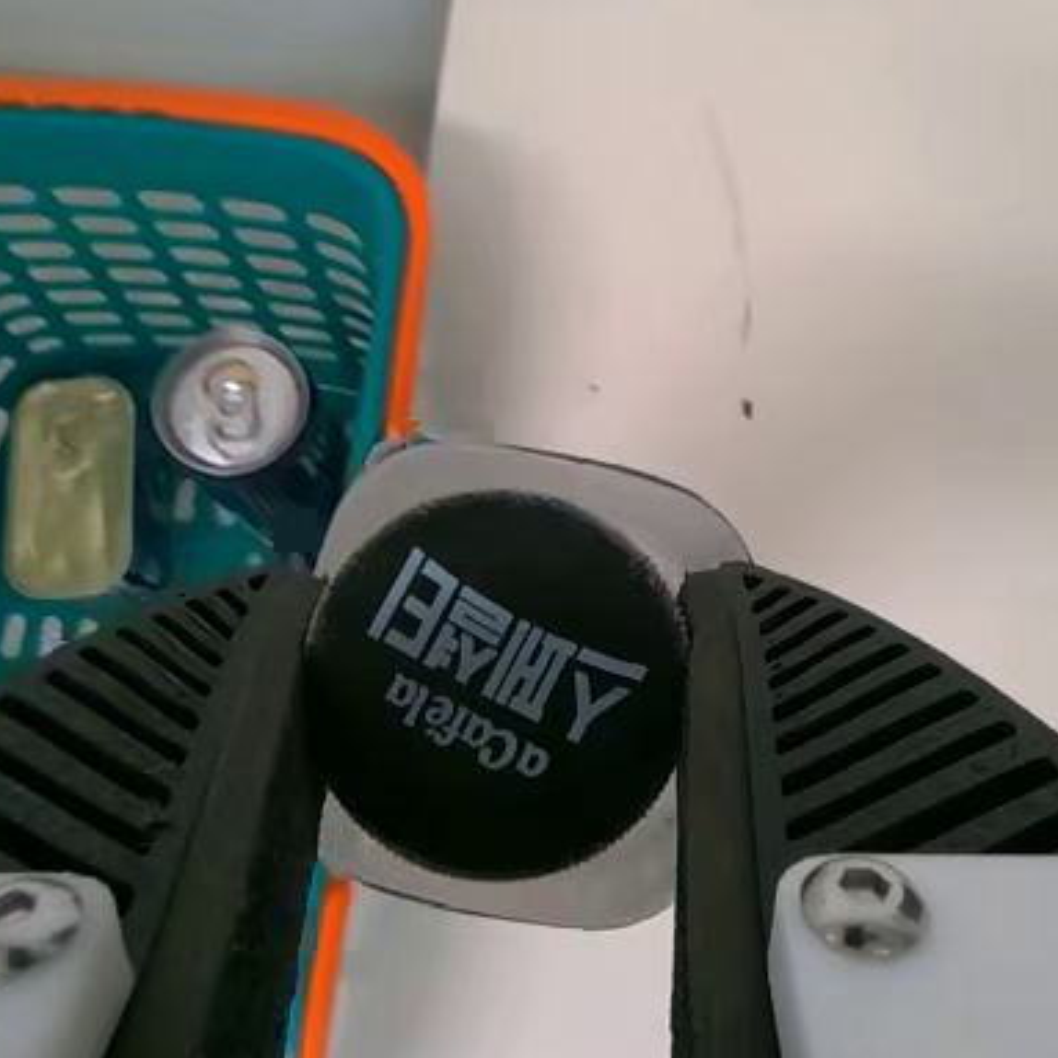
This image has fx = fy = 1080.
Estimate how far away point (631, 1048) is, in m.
0.336
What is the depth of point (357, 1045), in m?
0.335
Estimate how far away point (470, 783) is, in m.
0.108
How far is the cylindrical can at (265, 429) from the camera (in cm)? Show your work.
Actual size ≈ 5.1 cm
Edge pixels: (211, 489), (310, 381)
Size in pixels = √((310 - 211)² + (489 - 381)²) = 147 px
Distance from the camera = focal length · actual size / size in pixels = 1080 · 5.1 / 147 = 37.5 cm
